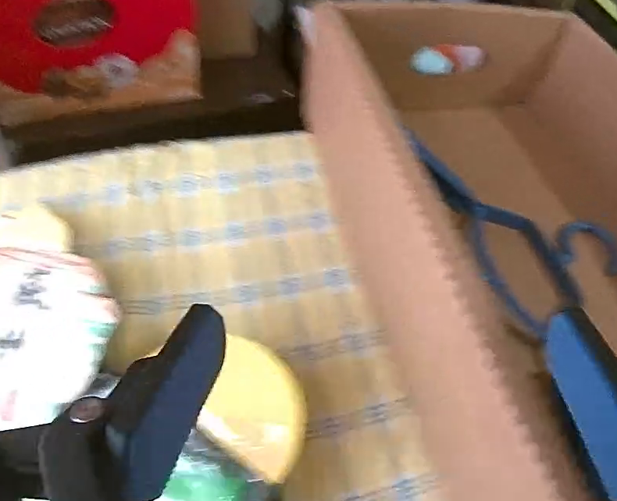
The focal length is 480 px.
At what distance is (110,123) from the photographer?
2.072 feet

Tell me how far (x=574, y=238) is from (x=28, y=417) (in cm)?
39.6

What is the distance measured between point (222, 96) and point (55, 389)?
0.523 m

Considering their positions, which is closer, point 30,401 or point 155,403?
point 155,403

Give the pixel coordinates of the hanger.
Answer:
(513, 257)

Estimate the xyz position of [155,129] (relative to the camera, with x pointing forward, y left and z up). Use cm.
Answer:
(64.7, 22.3, 16.5)

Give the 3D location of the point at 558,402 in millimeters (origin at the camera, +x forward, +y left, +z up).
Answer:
(260, -150, -100)

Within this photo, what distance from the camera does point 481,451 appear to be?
0.597 ft

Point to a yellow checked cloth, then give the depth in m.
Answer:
(232,211), 0.333 m

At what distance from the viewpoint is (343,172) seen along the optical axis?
0.305 meters

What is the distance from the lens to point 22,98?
1.858 feet

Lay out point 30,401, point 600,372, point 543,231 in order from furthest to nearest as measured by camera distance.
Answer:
point 543,231 → point 30,401 → point 600,372

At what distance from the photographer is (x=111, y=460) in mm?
73

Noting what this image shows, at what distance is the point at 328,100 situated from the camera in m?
0.308

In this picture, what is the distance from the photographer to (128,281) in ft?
0.975

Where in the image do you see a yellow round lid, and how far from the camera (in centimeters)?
(255, 397), 23.2 centimeters

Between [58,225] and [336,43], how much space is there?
0.219m

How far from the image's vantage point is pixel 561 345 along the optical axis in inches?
4.05

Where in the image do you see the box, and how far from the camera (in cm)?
(429, 289), 20.6 cm

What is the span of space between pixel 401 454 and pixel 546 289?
0.155m

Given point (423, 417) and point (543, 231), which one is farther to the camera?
point (543, 231)
